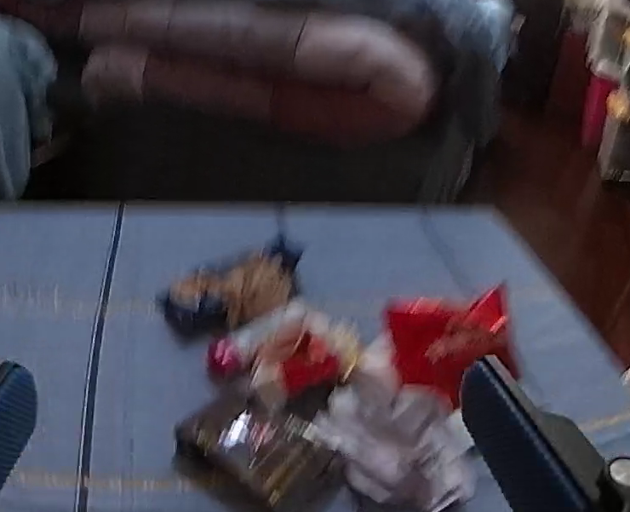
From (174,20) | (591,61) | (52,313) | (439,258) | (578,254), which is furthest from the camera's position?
(591,61)

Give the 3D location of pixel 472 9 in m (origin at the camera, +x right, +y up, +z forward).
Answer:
(0.217, 0.320, 0.620)

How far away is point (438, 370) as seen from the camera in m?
0.351

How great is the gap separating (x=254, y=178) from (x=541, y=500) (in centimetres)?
69.3

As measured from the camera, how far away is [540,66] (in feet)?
8.297

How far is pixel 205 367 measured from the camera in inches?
14.71

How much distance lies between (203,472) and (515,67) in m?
2.780

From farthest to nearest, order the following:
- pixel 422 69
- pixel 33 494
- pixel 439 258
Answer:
1. pixel 422 69
2. pixel 439 258
3. pixel 33 494

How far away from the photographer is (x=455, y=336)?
357mm

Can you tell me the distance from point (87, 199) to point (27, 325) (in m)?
0.562

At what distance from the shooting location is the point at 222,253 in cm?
49.1

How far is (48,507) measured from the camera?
0.847 feet

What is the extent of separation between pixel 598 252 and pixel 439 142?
119.7 cm

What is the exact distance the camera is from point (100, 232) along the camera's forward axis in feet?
1.602

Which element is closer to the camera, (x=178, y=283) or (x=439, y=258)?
(x=178, y=283)

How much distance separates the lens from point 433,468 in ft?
0.952

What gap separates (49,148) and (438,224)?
615 millimetres

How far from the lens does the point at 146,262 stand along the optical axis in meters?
0.461

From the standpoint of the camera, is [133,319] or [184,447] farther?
[133,319]

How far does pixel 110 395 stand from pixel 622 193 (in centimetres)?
225.0

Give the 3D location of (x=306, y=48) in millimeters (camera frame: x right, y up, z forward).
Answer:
(-8, 264, 635)

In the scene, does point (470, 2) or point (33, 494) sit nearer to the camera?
point (33, 494)

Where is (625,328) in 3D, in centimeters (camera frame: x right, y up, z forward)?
(88.0, -21.7, 128.2)
